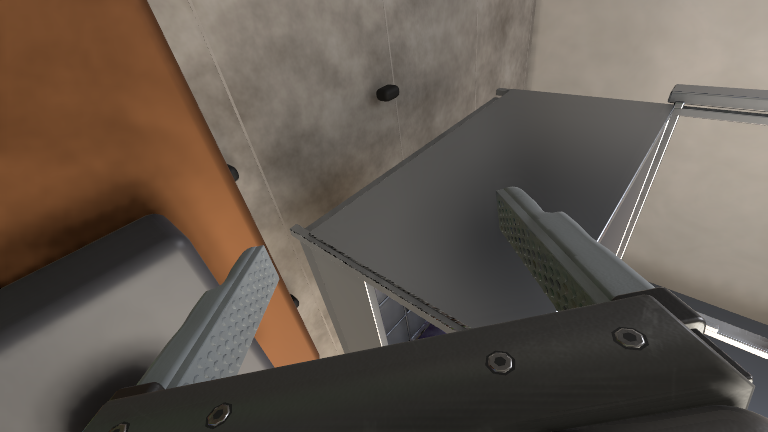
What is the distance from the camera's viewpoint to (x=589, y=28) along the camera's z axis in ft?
6.750

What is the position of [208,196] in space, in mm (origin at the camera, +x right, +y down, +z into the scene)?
(-115, -13, 218)

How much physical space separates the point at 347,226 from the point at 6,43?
500mm

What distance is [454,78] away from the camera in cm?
177.2

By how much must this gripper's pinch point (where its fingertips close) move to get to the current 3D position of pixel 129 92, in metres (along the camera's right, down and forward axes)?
(-0.130, -0.073, 0.019)

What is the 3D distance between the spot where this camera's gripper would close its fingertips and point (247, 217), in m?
0.136

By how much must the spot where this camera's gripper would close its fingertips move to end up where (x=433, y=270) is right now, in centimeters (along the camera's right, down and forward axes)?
(7.6, 7.3, 35.2)

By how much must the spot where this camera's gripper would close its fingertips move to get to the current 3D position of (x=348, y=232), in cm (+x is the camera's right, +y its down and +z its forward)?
(-6.4, 2.1, 45.4)

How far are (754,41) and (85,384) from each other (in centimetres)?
265.0

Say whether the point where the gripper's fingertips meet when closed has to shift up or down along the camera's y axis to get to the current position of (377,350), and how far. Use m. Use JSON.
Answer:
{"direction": "down", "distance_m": 0.016}

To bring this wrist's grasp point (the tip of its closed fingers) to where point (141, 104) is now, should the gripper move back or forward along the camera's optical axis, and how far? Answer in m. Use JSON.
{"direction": "forward", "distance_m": 0.024}

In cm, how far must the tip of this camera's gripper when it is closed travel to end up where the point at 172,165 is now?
13.7

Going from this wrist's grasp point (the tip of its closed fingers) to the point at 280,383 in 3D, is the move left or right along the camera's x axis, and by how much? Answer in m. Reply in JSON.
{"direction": "left", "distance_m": 0.018}

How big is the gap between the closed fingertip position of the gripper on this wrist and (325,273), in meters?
0.533

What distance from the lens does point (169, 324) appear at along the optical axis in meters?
0.177

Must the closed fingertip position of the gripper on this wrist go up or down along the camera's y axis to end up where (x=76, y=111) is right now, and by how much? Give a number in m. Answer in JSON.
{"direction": "up", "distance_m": 0.060}

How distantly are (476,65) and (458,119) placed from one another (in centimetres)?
31.0

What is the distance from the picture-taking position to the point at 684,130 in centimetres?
201.2

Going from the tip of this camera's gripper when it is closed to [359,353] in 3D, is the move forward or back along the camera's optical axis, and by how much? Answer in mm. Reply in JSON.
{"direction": "back", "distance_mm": 88}

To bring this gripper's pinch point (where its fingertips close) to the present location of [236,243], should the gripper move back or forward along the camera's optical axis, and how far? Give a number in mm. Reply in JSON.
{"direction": "forward", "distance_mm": 92}
